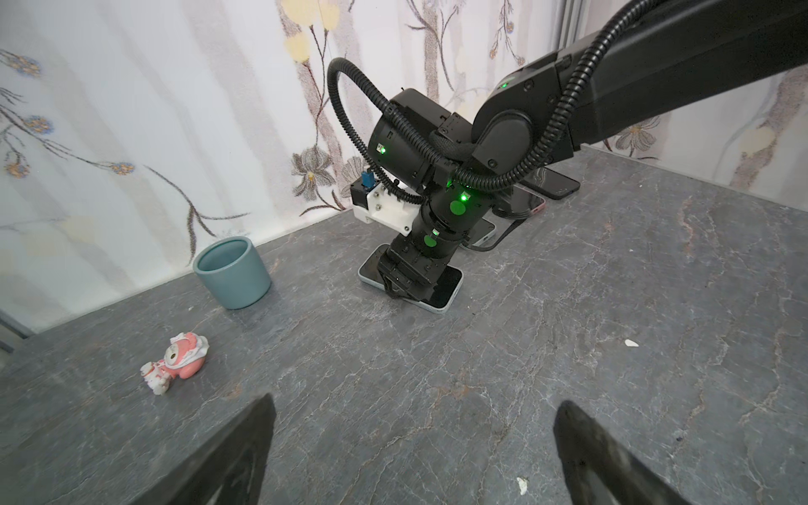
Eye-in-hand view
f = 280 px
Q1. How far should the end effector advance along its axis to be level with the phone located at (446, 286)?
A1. 273 millimetres

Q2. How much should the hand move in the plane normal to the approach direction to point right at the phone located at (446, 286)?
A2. Right: 51 millimetres / down: 136 millimetres

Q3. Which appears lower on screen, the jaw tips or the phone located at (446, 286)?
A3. The jaw tips

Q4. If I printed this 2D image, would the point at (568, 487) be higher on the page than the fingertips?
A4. No

